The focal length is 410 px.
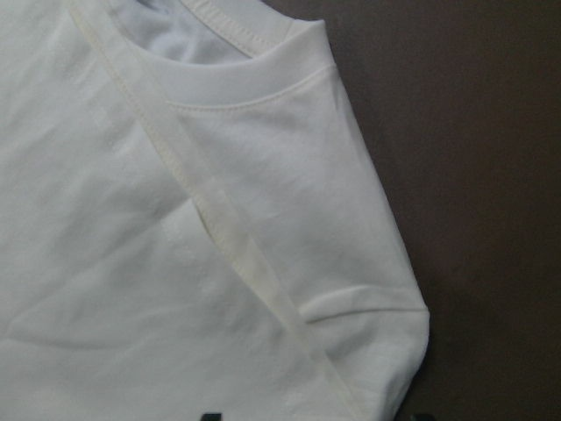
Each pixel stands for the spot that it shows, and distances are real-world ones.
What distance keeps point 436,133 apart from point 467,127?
14mm

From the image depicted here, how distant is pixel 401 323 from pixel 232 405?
0.082m

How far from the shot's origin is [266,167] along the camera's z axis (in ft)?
0.614

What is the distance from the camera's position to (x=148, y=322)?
0.187 metres

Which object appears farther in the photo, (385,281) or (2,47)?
(2,47)

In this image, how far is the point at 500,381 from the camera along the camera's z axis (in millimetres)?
169

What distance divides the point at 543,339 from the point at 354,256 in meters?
0.085

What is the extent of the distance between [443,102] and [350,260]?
0.083 meters

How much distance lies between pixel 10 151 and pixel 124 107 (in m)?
0.063

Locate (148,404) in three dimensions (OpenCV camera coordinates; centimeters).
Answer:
(-6.0, 8.8, 18.3)

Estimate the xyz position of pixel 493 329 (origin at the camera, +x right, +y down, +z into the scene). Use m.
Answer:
(0.089, 0.051, 0.171)

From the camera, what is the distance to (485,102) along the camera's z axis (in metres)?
0.182

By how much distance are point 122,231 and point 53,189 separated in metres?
0.043

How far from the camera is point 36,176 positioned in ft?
0.663

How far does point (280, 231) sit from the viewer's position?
0.183 metres

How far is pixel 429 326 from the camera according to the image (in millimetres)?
174

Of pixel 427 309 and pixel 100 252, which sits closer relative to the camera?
pixel 427 309

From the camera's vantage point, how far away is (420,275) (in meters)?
0.177

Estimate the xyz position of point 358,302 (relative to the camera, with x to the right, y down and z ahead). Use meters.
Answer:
(0.034, 0.040, 0.176)

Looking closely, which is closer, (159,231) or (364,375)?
(364,375)

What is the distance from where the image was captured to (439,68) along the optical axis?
0.186 metres
